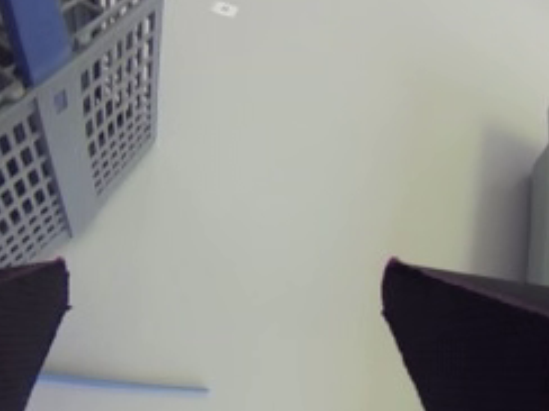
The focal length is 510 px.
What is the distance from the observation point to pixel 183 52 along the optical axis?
1.119 feet

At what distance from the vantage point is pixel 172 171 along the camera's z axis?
0.951ft

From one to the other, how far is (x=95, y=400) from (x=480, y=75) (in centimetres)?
37.0

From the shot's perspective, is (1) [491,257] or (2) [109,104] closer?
(2) [109,104]

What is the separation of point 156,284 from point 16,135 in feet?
0.386

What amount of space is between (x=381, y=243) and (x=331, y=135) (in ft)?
0.262

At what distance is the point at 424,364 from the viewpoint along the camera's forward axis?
99 millimetres

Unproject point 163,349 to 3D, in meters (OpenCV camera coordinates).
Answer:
(-0.052, 0.071, 0.237)

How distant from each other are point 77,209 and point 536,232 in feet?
0.878

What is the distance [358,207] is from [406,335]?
0.198m

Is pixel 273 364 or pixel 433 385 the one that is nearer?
pixel 433 385

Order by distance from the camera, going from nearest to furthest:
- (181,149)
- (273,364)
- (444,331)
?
1. (444,331)
2. (273,364)
3. (181,149)

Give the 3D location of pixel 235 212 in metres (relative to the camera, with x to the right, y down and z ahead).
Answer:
(-0.022, 0.004, 0.284)

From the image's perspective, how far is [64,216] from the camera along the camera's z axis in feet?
0.741

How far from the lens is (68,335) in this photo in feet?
0.756

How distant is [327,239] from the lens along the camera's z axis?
0.287 metres

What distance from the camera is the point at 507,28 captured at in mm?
445

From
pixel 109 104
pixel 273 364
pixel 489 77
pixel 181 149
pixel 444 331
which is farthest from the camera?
pixel 489 77

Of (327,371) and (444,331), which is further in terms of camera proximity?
(327,371)

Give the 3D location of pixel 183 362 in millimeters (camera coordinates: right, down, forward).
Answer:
(-42, 77, 236)

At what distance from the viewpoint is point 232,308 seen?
255mm

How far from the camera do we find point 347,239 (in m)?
0.290

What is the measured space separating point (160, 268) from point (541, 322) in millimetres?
217
